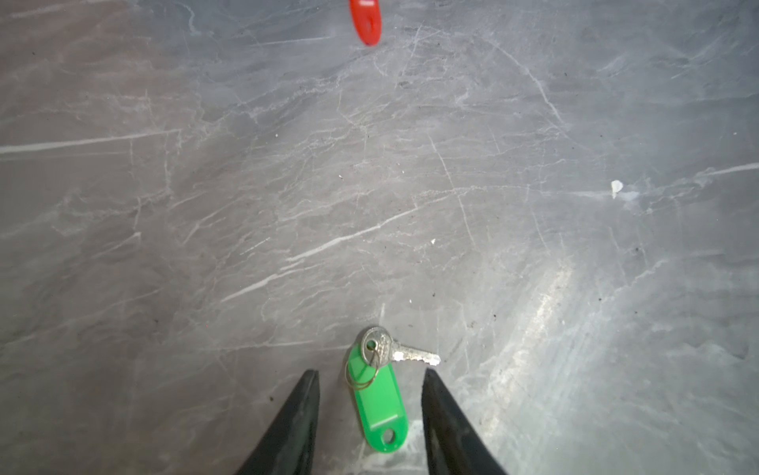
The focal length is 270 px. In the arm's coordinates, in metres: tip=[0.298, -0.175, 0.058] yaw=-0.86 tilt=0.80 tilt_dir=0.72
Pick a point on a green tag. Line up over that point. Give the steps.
Green tag: at (380, 405)
Where the gripper would land: (368, 369)
Offset right in the picture ≈ 0.005 m
Offset up in the picture ≈ -0.015 m
Picture right, in the arm's axes = (cos(yaw), sin(yaw)) = (cos(-0.86), sin(-0.86)) = (0.652, -0.758)
Picture up, in the arm's axes = (-sin(yaw), cos(yaw)) = (0.758, 0.652)
Move = offset right · picture right + offset up · picture up = 0.005 · (0.652, -0.758) + (-0.015) · (0.758, 0.652) = (-0.008, -0.014) m
Target = tip + move = (0.298, -0.175) + (-0.008, -0.014) = (0.290, -0.189) m
Distance to move = √((-0.008)² + (-0.014)²) = 0.016 m
Lined up before the move (within 0.02 m)? 0.016 < 0.02, so yes
